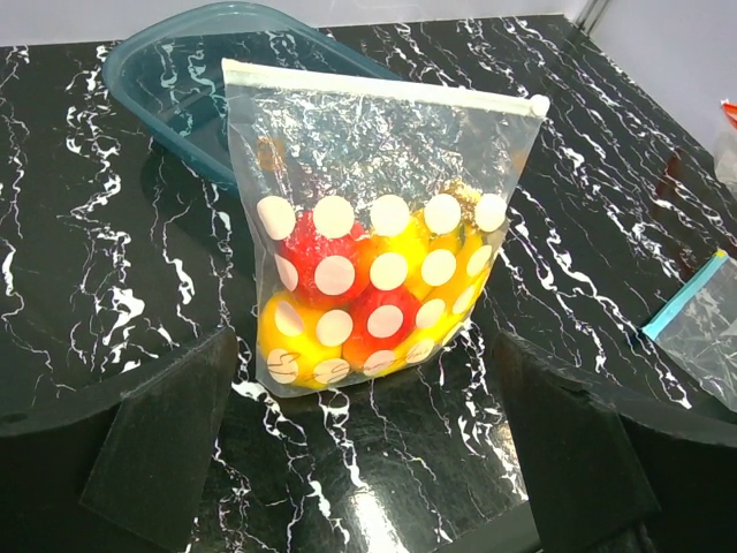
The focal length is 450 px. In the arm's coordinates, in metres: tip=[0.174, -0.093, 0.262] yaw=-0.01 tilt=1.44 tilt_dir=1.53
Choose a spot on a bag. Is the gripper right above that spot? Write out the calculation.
Bag: at (377, 183)
Where the gripper would land: (310, 472)
Error right in the image ≈ 0.023 m
Error up in the image ≈ 0.167 m
Image right, in the arm's axes = (cos(yaw), sin(yaw)) = (cos(-0.01), sin(-0.01)) = (1.000, -0.010)
Image up, in the arm's axes = (-sin(yaw), cos(yaw)) = (0.010, 1.000)
Move = error right × image right + error up × image up = 0.023 × (1.000, -0.010) + 0.167 × (0.010, 1.000) = (0.025, 0.167) m
Target = tip + move = (0.174, -0.093) + (0.025, 0.167) = (0.199, 0.074) m
Distance to move = √(0.025² + 0.167²) = 0.169 m
Lined up (within 0.02 m)? 0.169 ≥ 0.02, so no
